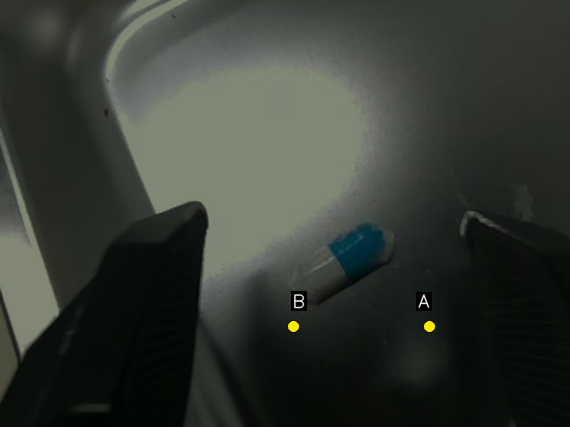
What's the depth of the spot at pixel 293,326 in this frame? Close to 4.8 in.
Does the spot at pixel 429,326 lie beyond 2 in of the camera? Yes
